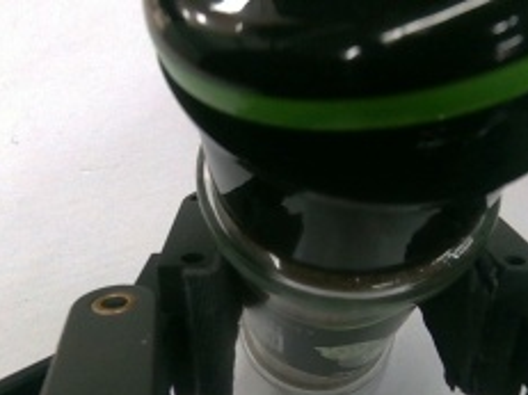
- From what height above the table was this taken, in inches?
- around 5 inches
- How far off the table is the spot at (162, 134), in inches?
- around 0 inches
